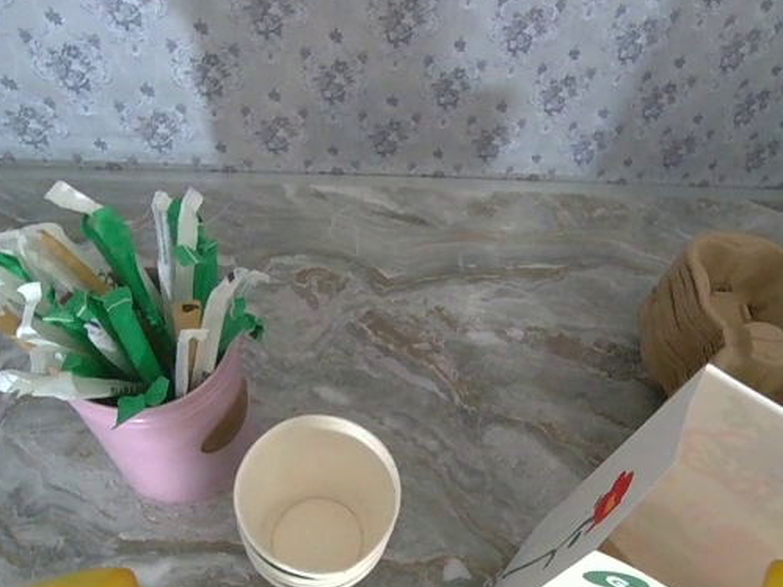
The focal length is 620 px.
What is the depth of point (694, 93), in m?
0.664
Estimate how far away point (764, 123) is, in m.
0.714
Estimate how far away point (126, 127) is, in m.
0.605
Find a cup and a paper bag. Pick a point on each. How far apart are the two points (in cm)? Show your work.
Cup: pixel (178, 452), depth ≈ 39.3 cm
Paper bag: pixel (725, 485), depth ≈ 32.8 cm
Gap across the image ≈ 32.1 cm
Depth gap = 39.3 - 32.8 = 6.5 cm
Distance = √(gap across the image² + depth gap²) = √(32.1² + 6.5²) = 32.8 cm
